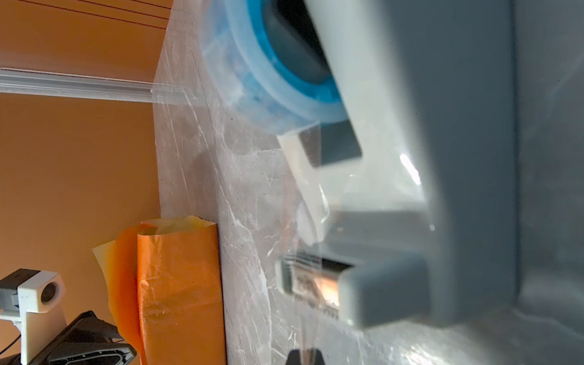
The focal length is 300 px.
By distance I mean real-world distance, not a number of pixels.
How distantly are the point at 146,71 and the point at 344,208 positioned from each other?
0.853m

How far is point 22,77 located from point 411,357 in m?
0.994

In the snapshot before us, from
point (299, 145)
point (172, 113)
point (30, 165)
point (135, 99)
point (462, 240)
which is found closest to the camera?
point (462, 240)

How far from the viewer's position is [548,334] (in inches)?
2.55

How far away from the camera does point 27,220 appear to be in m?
0.761

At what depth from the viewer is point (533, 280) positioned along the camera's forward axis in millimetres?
67

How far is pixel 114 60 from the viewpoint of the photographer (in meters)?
0.725

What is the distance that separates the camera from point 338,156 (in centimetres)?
7.7

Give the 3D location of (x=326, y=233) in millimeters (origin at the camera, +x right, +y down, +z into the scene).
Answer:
(11, 15, 94)

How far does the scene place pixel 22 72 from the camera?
2.463 feet

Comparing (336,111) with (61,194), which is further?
(61,194)

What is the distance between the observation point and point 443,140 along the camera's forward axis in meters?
0.059

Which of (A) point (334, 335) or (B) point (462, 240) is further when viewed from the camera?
(A) point (334, 335)

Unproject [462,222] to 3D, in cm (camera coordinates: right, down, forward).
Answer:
(3.6, 0.8, 6.1)

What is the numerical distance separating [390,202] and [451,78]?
0.089ft

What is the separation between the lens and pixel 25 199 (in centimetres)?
76.1

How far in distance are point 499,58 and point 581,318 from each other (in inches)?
2.20

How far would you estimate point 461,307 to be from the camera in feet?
0.203

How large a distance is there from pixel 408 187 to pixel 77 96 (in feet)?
3.216

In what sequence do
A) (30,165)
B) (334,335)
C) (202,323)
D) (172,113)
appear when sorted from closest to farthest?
1. (334,335)
2. (202,323)
3. (172,113)
4. (30,165)

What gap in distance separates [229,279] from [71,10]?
0.535 m

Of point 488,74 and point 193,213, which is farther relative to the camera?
point 193,213

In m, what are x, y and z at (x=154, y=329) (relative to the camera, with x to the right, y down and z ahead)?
(-0.126, 0.126, 0.274)
